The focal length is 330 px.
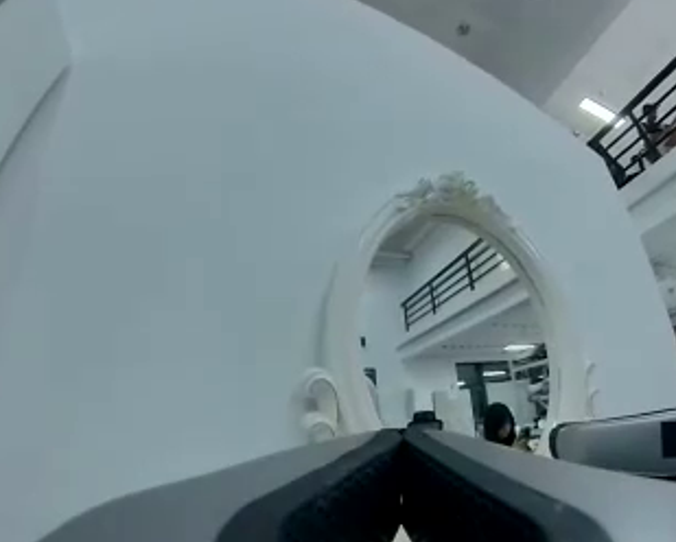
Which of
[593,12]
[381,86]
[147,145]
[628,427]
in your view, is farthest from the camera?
[593,12]

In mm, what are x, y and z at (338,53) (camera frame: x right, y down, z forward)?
(-18, -669, 909)

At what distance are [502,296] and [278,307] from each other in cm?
49.0

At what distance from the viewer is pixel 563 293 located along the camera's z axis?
65.0cm

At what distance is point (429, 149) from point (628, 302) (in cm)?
76.2

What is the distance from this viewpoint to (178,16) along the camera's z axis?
33.13 inches

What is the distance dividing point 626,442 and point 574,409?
1.848 ft

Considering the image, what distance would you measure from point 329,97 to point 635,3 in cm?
451.8

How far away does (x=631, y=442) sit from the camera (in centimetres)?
11.6

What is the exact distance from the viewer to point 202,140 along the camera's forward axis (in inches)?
26.03

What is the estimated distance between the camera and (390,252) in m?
0.64

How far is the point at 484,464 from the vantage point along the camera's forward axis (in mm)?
76

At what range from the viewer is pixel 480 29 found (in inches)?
130.09

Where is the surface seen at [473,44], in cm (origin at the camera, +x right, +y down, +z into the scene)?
(165.8, -295.3, 349.4)

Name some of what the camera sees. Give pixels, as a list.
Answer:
- mirror (453, 317)

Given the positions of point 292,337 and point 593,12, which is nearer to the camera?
point 292,337

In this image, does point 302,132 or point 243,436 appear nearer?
point 243,436

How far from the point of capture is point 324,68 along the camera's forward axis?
0.86m
